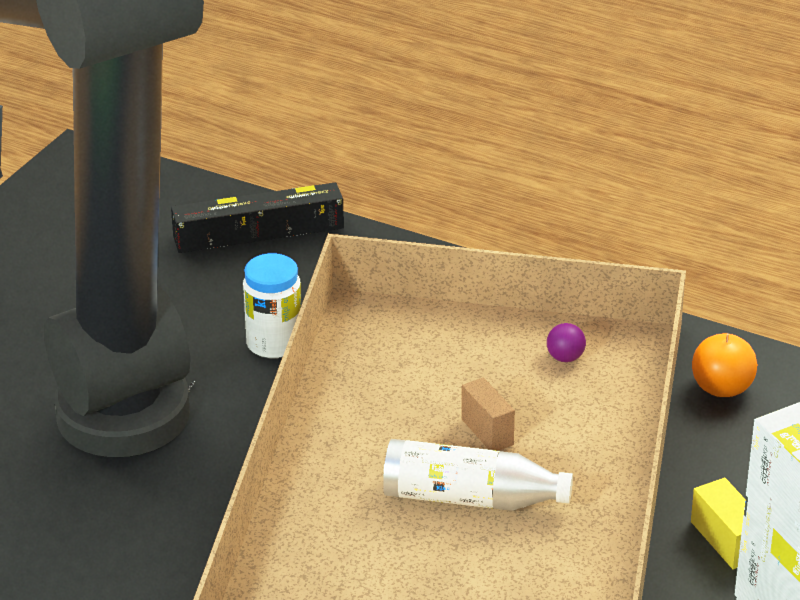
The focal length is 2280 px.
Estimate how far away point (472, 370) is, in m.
2.473
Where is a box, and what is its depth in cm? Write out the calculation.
Pixel: (257, 217)
Opposite edges: (173, 230), (342, 204)
Size in the image = √((342 − 173)² + (230 − 204)²) = 171 px
Actual size ≈ 20.0 cm
Distance from the camera = focal length × actual size ÷ size in the image = 2280 × 20.0 ÷ 171 = 266.7 cm
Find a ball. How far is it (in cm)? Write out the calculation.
Pixel: (566, 342)
Opposite edges: (546, 342), (585, 342)
Size in the image = 585 − 546 = 39 px
Actual size ≈ 4.2 cm
Distance from the camera = focal length × actual size ÷ size in the image = 2280 × 4.2 ÷ 39 = 245.5 cm
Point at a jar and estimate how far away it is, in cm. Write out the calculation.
Pixel: (270, 303)
Opposite edges: (270, 254), (275, 357)
Size in the image = √((275 − 270)² + (357 − 254)²) = 103 px
Actual size ≈ 11.3 cm
Distance from the camera = focal length × actual size ÷ size in the image = 2280 × 11.3 ÷ 103 = 250.1 cm
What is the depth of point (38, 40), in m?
4.666
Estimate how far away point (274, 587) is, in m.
2.205
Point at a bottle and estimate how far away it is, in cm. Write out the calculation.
Pixel: (469, 476)
Opposite edges: (385, 466), (571, 488)
Size in the image = √((571 − 385)² + (488 − 466)²) = 187 px
Actual size ≈ 18.6 cm
Distance from the camera = focal length × actual size ÷ size in the image = 2280 × 18.6 ÷ 187 = 226.8 cm
